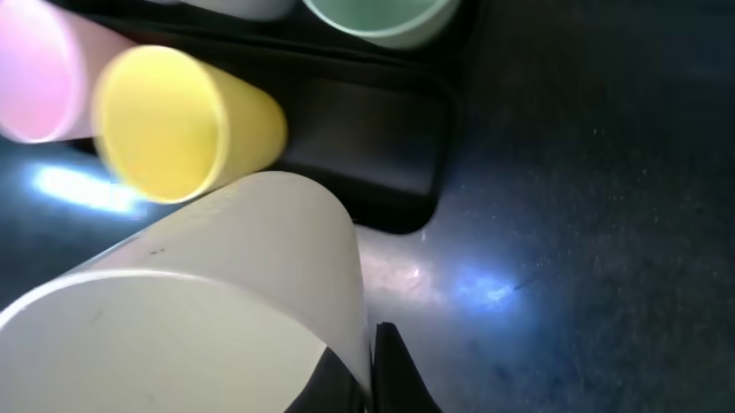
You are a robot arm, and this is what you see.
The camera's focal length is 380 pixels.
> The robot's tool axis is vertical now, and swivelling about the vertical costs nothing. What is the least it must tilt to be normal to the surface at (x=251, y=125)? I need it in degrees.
About 85°.
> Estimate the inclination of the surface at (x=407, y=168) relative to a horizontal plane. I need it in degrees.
About 1°.
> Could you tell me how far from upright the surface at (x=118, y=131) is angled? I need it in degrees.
About 42°.
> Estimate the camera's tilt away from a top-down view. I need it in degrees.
About 17°.
